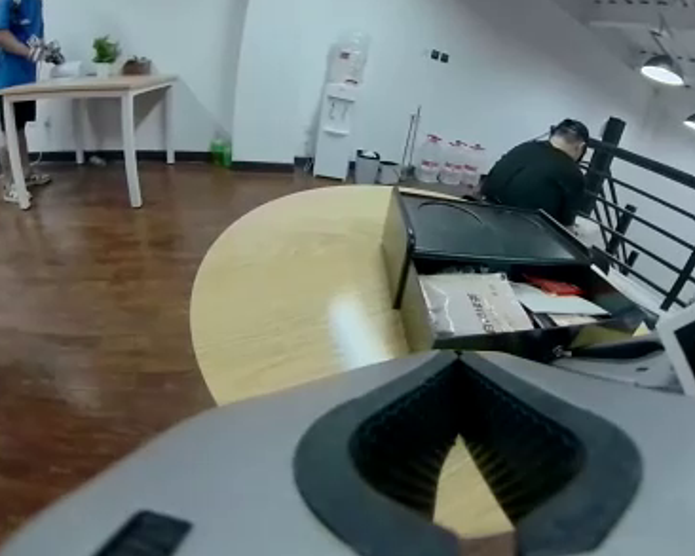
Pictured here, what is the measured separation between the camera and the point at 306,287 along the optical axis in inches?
12.78

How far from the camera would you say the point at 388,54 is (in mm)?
2176

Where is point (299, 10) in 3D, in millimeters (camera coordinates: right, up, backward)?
(-564, 2009, -1752)

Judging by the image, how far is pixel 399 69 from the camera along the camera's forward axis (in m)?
2.27

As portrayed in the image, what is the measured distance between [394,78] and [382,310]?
2.81 metres

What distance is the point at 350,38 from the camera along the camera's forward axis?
1937 millimetres

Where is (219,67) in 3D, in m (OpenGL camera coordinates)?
(-1.210, 1.643, -2.086)

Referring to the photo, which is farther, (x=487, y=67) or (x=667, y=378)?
(x=487, y=67)

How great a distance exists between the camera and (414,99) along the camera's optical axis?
2488 mm

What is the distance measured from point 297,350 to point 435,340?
0.12 meters

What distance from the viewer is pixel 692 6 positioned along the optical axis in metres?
0.61

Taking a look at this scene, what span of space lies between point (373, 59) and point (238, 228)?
8.617 feet

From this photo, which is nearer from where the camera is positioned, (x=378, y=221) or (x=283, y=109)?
(x=378, y=221)

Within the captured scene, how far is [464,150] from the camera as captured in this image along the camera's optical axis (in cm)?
279.8

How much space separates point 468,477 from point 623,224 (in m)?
4.74

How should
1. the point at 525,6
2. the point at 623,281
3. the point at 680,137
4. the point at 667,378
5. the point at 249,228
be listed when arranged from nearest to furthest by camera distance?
the point at 667,378, the point at 249,228, the point at 623,281, the point at 525,6, the point at 680,137

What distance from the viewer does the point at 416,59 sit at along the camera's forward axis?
2.23 metres

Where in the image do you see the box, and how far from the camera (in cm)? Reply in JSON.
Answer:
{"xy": [477, 232], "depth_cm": 30.4}
